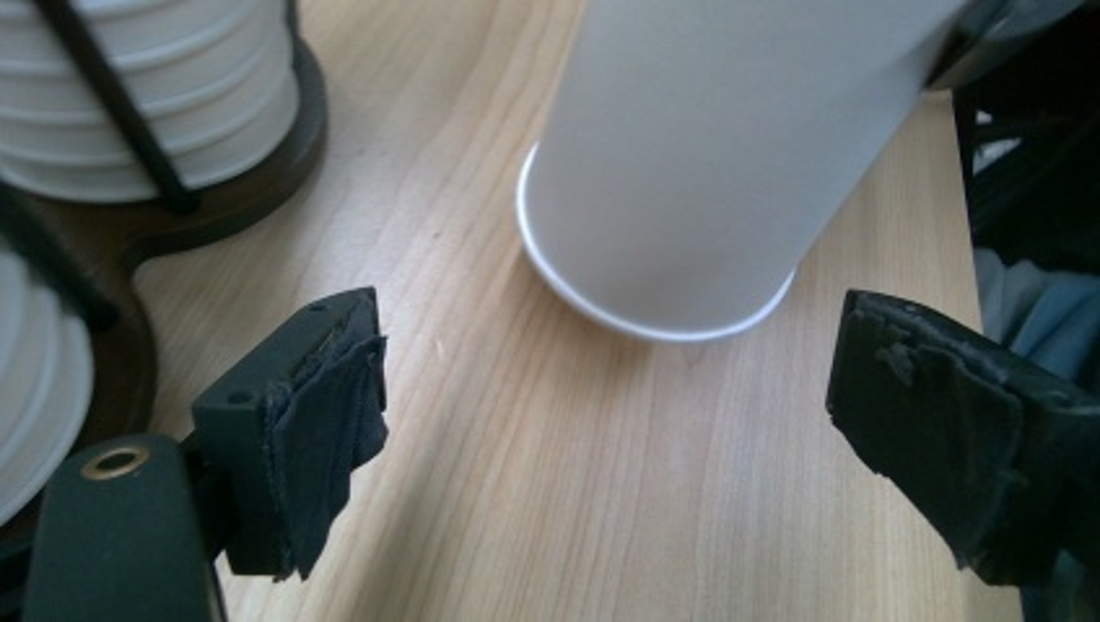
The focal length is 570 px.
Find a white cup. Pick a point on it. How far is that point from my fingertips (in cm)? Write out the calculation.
Where the fingertips would meet: pixel (600, 321), depth ≈ 11.2 cm
White cup: pixel (735, 102), depth ≈ 10.6 cm
Ahead = object depth - fingertip depth = 10.6 - 11.2 = -0.6 cm
Right of the fingertips ≈ 2.5 cm
Down from the fingertips ≈ -4.1 cm
Distance = √(ahead² + right² + down²) = √((-0.6)² + 2.5² + (-4.1)²) = 4.8 cm
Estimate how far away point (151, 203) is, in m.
0.152
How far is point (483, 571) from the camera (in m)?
0.146
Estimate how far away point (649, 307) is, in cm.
14.9
